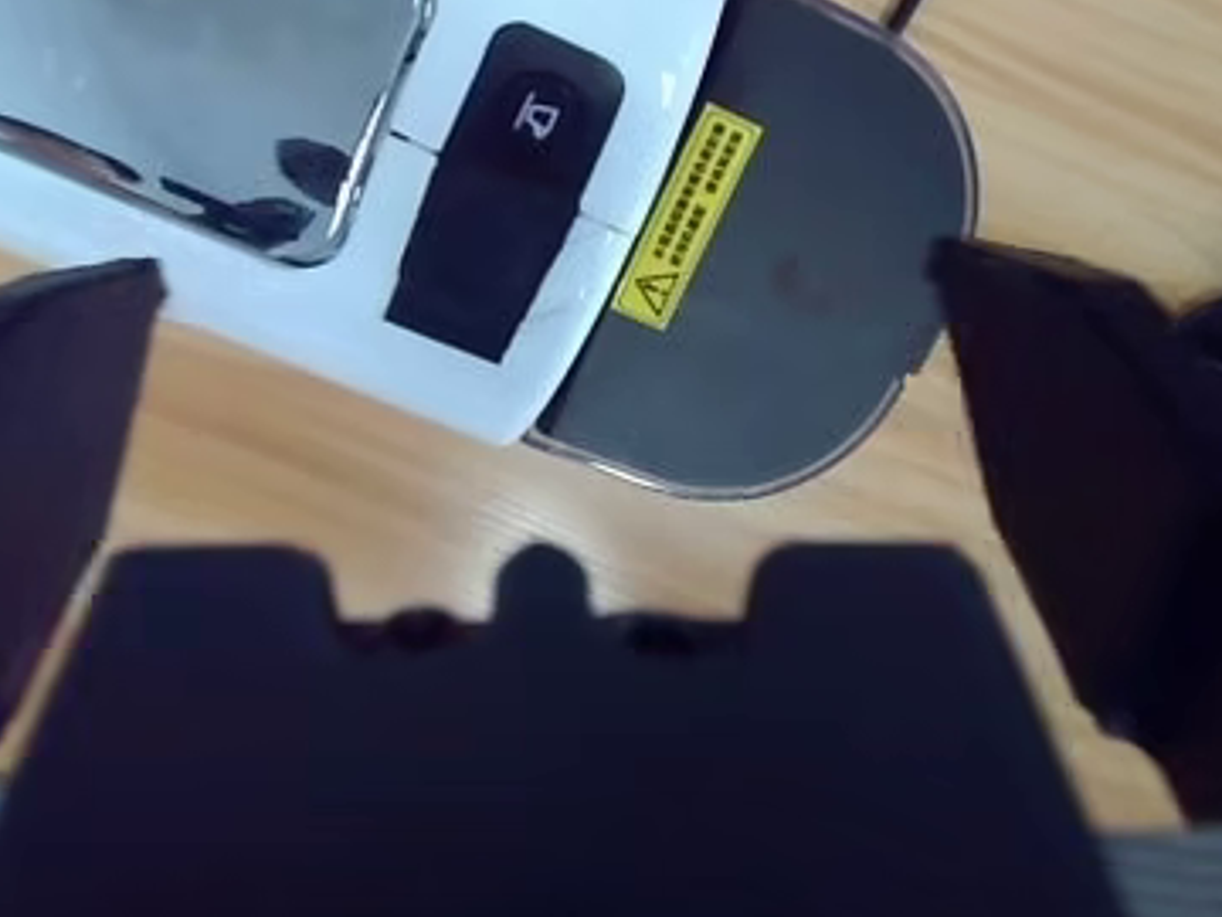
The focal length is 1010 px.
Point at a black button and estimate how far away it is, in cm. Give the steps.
Location: (500, 181)
Edge pixels: (444, 344), (565, 41)
Size in pixels = √((565 - 444)² + (344 - 41)²) = 326 px
True size ≈ 4.8 cm
Depth = focal length × true size / size in pixels = 1010 × 4.8 / 326 = 14.9 cm
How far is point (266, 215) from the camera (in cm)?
14.7
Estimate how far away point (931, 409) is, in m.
0.39
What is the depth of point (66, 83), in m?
0.14
